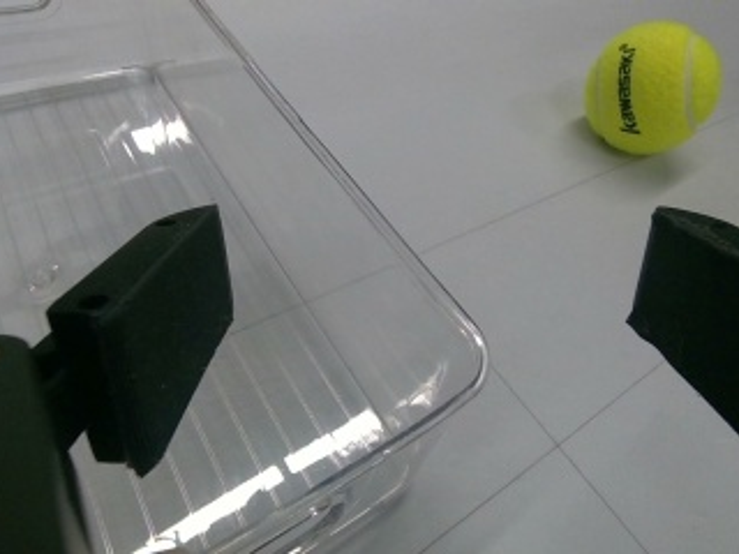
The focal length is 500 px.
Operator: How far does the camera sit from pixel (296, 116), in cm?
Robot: Maybe 26.2 centimeters.
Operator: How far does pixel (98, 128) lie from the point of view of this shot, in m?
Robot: I'd estimate 0.238 meters.
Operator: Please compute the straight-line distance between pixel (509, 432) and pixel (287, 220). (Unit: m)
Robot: I get 0.121 meters.
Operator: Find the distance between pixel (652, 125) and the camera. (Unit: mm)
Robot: The depth is 244 millimeters.
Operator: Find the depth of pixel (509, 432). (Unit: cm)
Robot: Around 16.5 centimeters.
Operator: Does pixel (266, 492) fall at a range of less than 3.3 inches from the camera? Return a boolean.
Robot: False
